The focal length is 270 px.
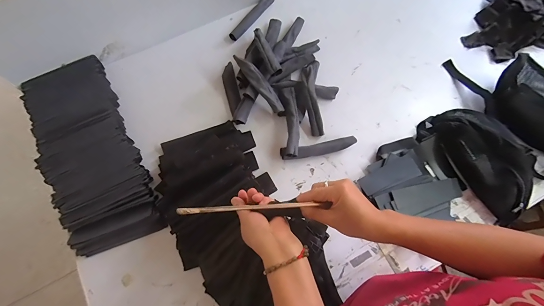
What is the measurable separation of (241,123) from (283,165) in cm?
15.3

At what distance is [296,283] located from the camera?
13.67 inches

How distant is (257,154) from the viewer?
683 mm

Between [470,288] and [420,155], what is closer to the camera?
[470,288]

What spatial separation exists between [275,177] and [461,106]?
0.55m

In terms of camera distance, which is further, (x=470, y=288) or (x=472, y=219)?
(x=472, y=219)

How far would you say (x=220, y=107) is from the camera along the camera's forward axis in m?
0.73

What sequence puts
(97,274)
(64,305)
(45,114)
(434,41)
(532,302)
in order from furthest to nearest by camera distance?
(64,305), (434,41), (45,114), (97,274), (532,302)

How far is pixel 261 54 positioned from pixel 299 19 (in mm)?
200

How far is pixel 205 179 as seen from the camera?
2.003 feet

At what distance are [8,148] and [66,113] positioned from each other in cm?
142.0

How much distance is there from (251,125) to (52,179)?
47.7 centimetres

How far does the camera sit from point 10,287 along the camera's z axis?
4.426 feet

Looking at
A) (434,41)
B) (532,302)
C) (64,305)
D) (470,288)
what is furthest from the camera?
(64,305)

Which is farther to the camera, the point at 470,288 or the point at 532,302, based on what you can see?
the point at 470,288

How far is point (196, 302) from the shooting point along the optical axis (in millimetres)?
581

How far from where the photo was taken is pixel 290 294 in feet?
1.12

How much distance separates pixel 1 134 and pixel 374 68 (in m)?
2.11

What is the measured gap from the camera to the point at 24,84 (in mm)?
706

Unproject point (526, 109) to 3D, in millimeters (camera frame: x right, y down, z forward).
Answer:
(659, -113, 693)

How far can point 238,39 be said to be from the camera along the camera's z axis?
0.79 metres

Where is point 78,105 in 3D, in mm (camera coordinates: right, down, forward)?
(-482, -118, 667)

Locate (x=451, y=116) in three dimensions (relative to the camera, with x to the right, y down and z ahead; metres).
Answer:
(0.447, -0.091, 0.667)
